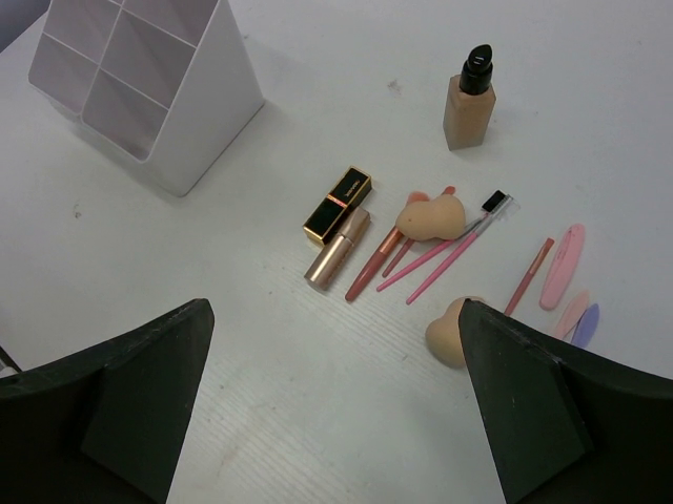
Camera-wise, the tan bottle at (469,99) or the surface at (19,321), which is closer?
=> the tan bottle at (469,99)
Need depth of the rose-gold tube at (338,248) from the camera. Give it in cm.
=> 35.3 cm
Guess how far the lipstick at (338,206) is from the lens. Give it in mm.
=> 362 mm
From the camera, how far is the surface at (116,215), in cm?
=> 42.1 cm
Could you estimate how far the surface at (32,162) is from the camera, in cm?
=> 46.4 cm
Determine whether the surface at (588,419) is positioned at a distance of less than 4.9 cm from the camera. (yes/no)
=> no
